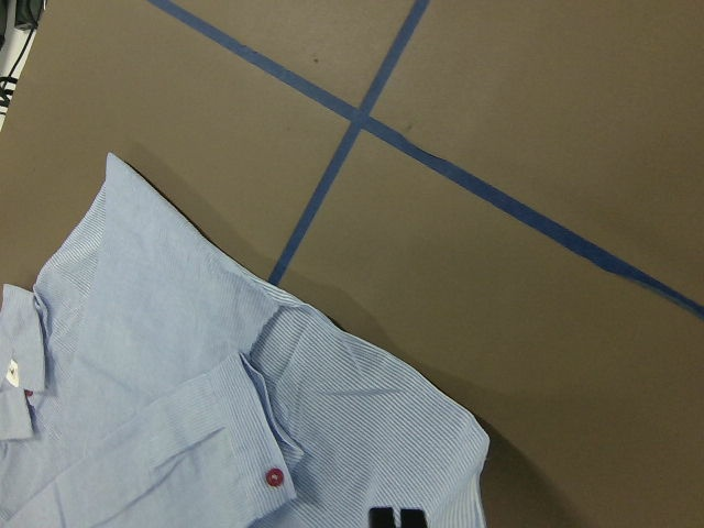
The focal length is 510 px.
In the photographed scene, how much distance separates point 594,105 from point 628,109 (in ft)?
0.061

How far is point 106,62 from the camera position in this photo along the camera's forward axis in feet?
1.623

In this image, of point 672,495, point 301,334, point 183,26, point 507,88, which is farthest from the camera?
point 183,26

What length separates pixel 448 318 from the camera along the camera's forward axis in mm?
337

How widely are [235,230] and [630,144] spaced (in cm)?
28.9

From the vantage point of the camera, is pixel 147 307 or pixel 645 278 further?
pixel 147 307

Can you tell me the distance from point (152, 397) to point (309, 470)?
0.167 metres

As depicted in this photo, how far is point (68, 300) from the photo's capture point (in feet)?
1.679

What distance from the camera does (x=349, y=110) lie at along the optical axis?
1.228 ft

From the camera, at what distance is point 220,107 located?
429 millimetres

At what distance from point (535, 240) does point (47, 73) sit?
523 millimetres

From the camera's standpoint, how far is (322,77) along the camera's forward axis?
38.5 centimetres

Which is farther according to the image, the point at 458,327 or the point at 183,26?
the point at 183,26

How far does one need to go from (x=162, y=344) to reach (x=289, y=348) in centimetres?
13.3

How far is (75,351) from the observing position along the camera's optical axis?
1.653ft

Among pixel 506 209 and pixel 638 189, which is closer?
pixel 638 189

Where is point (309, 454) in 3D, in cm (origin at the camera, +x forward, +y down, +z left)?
(37.8, 14.3, 3.3)

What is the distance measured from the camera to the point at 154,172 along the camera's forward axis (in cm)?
46.2

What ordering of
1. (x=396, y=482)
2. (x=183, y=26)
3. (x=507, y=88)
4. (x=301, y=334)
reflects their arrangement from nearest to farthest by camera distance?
(x=507, y=88)
(x=396, y=482)
(x=301, y=334)
(x=183, y=26)

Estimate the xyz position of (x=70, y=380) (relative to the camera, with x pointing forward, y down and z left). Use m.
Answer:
(0.502, 0.116, 0.279)

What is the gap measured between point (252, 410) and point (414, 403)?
0.422 ft

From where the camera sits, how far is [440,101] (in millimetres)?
344

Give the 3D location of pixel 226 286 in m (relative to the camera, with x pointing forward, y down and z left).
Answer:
(0.405, 0.019, 0.101)
